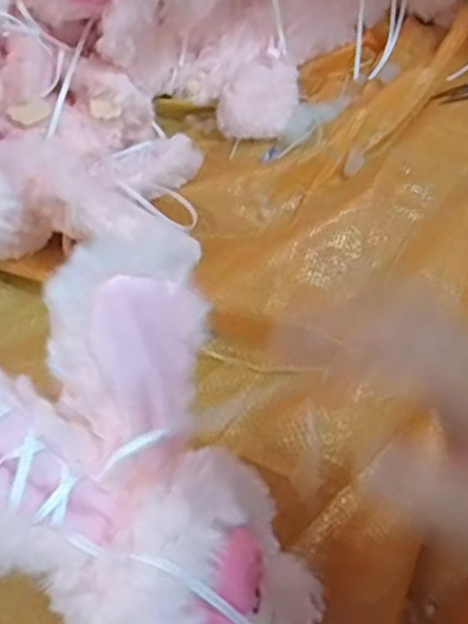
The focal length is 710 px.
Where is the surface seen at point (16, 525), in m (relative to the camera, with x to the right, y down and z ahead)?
(-0.067, 0.066, 0.261)

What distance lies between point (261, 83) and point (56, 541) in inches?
14.02

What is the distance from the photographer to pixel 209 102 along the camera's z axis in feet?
1.739

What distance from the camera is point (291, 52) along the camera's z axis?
53.7 cm

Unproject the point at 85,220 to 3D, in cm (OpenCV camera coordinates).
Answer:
(-8.0, -5.3, 41.4)

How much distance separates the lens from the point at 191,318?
0.303 meters

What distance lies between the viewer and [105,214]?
16.40 inches

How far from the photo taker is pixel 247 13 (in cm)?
52.9

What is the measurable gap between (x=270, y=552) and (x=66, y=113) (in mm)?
308

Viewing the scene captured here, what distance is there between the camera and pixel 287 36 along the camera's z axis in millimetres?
532

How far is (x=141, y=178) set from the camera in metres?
0.453

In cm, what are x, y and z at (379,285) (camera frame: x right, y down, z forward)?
(8.9, -1.7, 42.8)

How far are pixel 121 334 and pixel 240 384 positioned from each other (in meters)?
0.136

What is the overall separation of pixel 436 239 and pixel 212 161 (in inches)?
6.74

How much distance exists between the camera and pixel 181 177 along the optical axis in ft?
1.552

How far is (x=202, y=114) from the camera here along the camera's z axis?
21.18 inches

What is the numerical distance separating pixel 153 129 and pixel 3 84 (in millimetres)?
106

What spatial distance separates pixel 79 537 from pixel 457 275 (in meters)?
0.272
